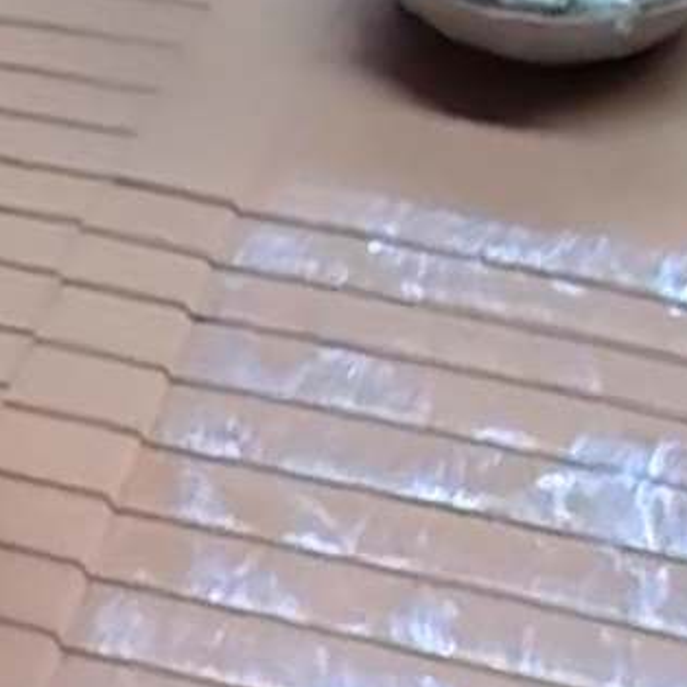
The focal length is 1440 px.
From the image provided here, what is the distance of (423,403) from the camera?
53.8cm

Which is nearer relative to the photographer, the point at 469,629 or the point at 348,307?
the point at 469,629

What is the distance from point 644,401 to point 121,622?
0.20 metres

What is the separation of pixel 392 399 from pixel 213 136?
17.5cm

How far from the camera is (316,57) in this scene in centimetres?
68.2

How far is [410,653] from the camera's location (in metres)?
0.48

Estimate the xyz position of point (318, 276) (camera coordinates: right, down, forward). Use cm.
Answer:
(-1.0, -2.7, 57.8)

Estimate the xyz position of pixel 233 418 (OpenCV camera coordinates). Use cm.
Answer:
(-4.1, 2.8, 54.1)

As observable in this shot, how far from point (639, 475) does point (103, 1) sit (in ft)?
1.22

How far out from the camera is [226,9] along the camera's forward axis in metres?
0.70

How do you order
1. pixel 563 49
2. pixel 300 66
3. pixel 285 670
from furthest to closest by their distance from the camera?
pixel 300 66 > pixel 563 49 > pixel 285 670

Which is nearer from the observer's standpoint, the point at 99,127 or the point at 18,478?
the point at 18,478

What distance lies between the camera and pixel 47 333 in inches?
23.00

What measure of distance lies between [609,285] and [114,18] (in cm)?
29.2

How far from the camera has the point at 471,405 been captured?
53.6 cm

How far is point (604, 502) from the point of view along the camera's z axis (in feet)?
1.68

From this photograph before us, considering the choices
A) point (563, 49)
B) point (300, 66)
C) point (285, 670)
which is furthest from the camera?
point (300, 66)

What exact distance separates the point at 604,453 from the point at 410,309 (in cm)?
9.8

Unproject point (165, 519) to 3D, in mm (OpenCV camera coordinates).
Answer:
(-64, 64, 522)

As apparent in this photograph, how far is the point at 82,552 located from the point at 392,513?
0.370 feet

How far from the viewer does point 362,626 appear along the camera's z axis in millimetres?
492

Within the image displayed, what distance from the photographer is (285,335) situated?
563 mm

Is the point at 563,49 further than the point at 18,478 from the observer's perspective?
Yes
